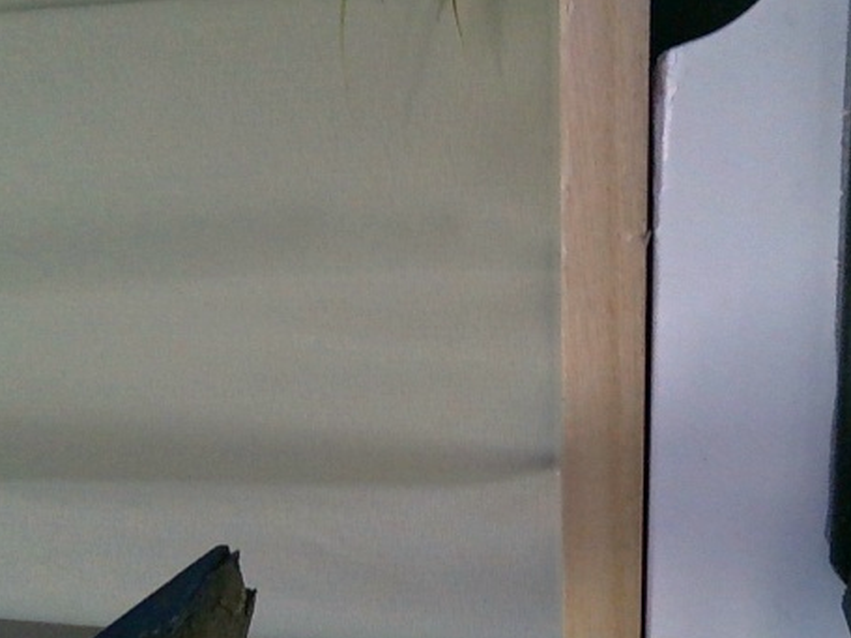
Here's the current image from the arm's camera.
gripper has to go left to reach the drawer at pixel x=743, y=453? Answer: No
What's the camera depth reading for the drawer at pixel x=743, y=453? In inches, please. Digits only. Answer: 3.9
